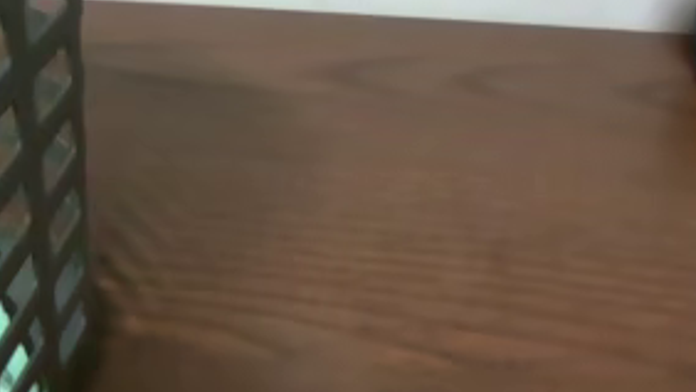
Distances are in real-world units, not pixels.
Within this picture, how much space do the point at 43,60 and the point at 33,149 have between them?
2.3 cm

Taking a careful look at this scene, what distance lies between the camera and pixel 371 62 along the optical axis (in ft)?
1.75

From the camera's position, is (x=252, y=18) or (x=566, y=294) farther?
(x=252, y=18)

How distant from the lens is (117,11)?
0.59m

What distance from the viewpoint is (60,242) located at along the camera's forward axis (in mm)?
244

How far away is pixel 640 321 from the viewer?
342 millimetres

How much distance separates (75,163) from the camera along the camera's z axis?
0.780 ft

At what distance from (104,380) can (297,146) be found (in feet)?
0.59

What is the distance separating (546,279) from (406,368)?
0.279 ft

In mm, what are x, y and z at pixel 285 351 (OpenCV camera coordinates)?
(-25, 61, 326)

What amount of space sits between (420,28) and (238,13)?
0.446ft

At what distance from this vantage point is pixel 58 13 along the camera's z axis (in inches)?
8.03

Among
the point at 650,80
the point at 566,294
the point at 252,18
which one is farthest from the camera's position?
the point at 252,18

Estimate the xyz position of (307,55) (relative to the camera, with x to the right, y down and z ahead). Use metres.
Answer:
(-0.027, -0.096, 0.542)

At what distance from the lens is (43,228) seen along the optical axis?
226 mm

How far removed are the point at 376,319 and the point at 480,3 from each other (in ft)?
1.07

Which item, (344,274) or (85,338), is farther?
(344,274)

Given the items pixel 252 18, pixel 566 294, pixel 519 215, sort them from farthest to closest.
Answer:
1. pixel 252 18
2. pixel 519 215
3. pixel 566 294

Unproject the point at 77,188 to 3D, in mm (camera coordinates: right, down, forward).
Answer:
(-82, -3, 247)

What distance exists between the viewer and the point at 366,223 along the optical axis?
39.4cm

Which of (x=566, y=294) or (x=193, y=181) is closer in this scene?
(x=566, y=294)

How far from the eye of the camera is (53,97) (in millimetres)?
215

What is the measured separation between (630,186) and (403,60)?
0.18 meters
